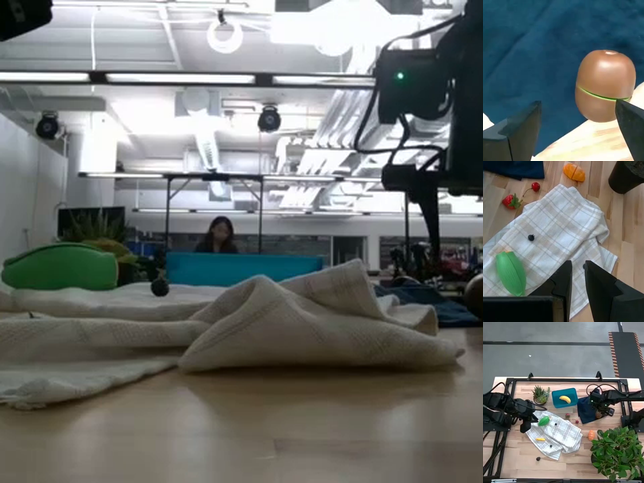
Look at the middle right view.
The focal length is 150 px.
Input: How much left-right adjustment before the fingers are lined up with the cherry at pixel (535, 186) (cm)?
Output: 9.6 cm to the left
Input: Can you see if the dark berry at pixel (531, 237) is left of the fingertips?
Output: yes
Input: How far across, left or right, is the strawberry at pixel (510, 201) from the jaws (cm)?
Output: 14.8 cm to the left
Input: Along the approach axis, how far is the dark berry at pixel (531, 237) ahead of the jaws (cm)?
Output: roughly 21.3 cm
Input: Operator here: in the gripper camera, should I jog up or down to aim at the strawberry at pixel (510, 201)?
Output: up
